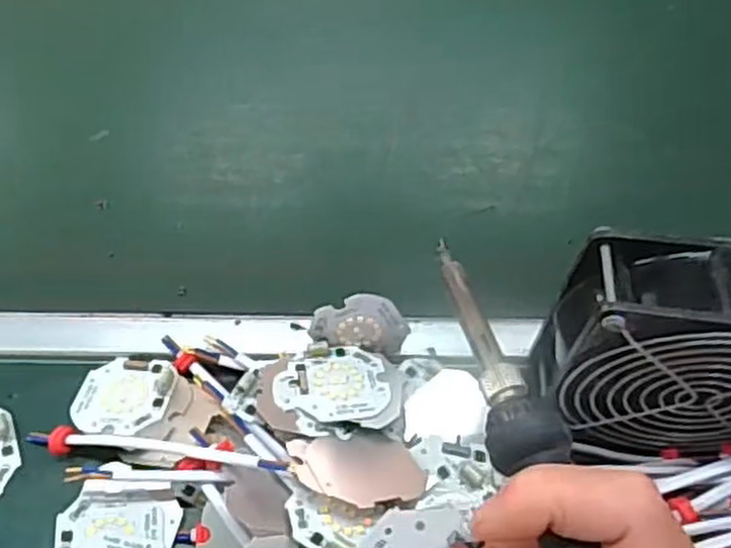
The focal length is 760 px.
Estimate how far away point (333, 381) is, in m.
0.37
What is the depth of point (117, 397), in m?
0.38
